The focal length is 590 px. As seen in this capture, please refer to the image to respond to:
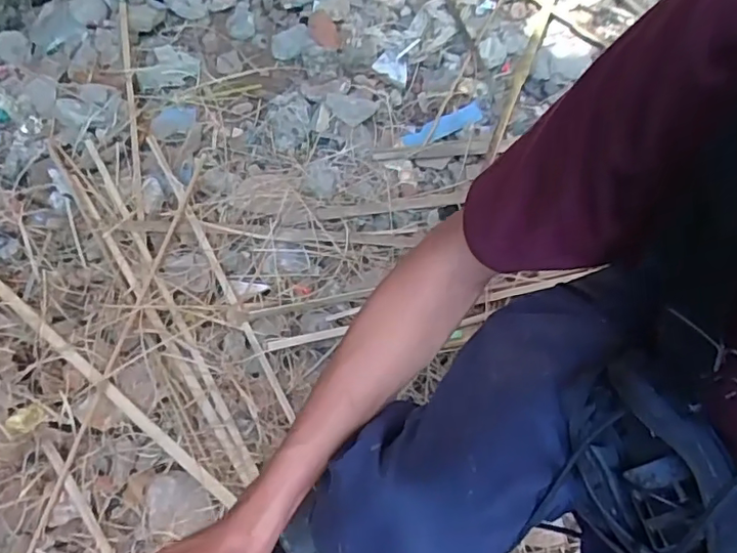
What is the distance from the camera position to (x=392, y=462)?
41.7 centimetres

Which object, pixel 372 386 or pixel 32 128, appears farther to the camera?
pixel 32 128

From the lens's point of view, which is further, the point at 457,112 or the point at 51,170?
the point at 457,112

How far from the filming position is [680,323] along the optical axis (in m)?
0.337

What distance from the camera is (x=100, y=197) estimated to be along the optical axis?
1.075m

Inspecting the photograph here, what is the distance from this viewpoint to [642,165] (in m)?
0.314

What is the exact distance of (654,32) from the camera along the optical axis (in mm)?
286

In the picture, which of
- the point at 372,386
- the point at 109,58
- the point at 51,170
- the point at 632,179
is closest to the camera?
the point at 632,179

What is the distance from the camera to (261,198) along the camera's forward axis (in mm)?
1120

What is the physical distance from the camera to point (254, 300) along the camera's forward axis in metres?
1.027

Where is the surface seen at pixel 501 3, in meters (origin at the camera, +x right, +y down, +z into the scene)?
(0.328, -0.676, 1.462)

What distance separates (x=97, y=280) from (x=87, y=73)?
1.546 feet

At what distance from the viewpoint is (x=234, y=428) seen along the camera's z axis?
92.1 centimetres

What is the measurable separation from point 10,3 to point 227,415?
0.998m

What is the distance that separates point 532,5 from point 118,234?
1.129 meters

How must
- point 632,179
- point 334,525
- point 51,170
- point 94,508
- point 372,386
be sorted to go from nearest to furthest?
point 632,179 < point 334,525 < point 372,386 < point 94,508 < point 51,170

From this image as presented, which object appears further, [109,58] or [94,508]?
[109,58]

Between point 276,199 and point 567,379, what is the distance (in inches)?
30.06

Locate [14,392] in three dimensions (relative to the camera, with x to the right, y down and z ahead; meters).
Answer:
(-0.543, 0.178, 0.907)

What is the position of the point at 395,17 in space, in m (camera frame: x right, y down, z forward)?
(0.065, -0.621, 1.417)

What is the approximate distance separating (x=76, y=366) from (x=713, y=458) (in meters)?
0.888

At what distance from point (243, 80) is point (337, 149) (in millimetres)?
279

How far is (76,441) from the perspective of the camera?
89.9 cm
